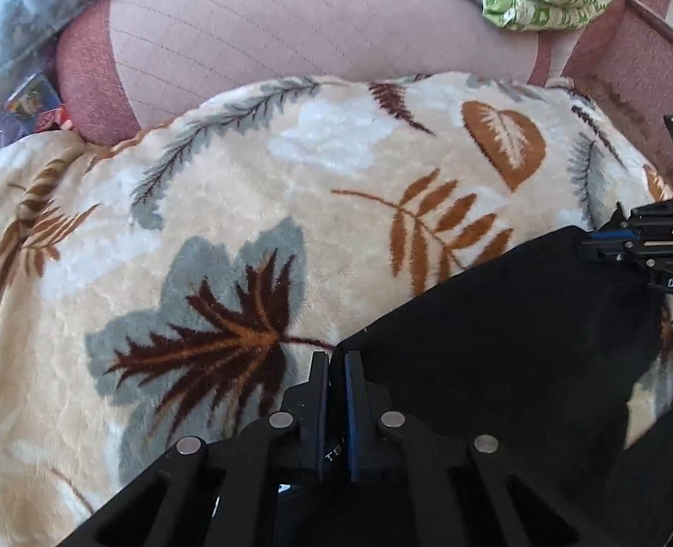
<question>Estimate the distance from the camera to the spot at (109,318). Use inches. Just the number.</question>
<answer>5.5</answer>
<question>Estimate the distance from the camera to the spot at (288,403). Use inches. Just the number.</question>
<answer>3.6</answer>
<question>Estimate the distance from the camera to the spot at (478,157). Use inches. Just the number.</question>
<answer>8.8</answer>
